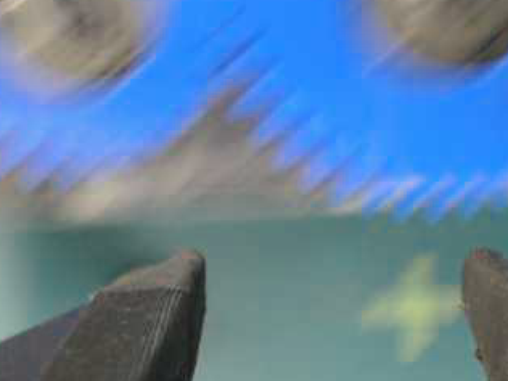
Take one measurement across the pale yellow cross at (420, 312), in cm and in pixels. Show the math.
Real size ≈ 1.9 cm
Edge pixels: (393, 285), (438, 331)
Size in the image = sqrt((438 - 393)^2 + (331 - 285)^2) = 64 px
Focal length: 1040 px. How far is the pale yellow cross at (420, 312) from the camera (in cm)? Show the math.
Distance from the camera = focal length * real size / size in the image = 1040 * 1.9 / 64 = 30.9 cm
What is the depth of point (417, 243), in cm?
28.2
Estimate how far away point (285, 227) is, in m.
0.281
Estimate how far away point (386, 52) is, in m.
0.198
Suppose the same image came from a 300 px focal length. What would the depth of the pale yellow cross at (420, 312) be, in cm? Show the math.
Distance from the camera = focal length * real size / size in the image = 300 * 1.9 / 64 = 8.9 cm
